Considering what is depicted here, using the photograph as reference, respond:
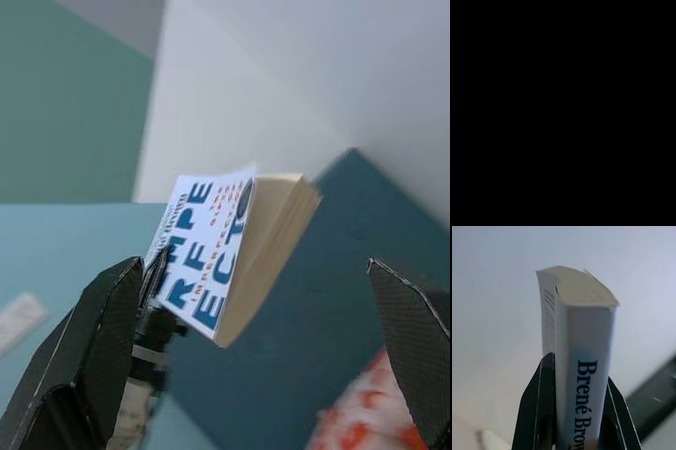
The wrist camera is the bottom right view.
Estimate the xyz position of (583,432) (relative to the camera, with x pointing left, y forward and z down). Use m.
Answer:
(-0.006, 0.065, 0.032)

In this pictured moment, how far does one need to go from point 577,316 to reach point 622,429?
0.133ft

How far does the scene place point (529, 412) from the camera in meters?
0.065

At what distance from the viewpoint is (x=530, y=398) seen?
6.9cm

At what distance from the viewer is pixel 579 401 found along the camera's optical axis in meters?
0.061

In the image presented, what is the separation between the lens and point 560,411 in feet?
0.212

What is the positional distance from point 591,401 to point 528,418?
22mm

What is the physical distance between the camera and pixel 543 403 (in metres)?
0.068

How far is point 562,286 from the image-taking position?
6.9 cm

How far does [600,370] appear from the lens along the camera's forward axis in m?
0.060

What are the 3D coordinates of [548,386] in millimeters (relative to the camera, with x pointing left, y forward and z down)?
(6, 72, 19)

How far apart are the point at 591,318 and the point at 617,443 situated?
41 millimetres

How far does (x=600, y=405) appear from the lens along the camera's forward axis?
6.2cm

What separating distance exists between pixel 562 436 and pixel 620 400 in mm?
25

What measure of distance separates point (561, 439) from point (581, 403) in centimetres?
1.8

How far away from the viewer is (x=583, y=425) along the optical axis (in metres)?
0.064

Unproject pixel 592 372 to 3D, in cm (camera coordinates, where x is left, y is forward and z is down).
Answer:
(-0.9, 5.9, 1.1)
